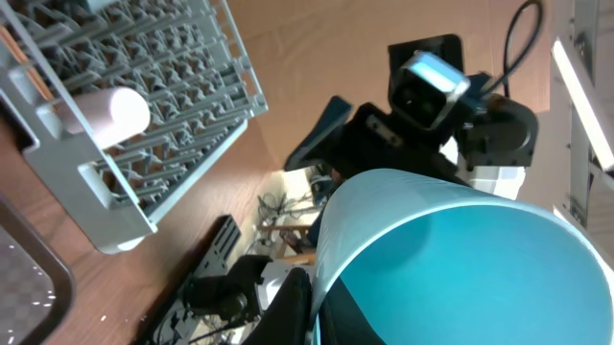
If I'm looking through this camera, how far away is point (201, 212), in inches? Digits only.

25.0

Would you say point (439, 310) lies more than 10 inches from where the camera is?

No

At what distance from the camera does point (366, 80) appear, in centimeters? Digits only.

84.9

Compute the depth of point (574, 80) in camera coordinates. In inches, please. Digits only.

104.1

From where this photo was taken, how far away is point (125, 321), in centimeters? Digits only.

43.4

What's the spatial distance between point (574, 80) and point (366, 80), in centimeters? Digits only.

283.0

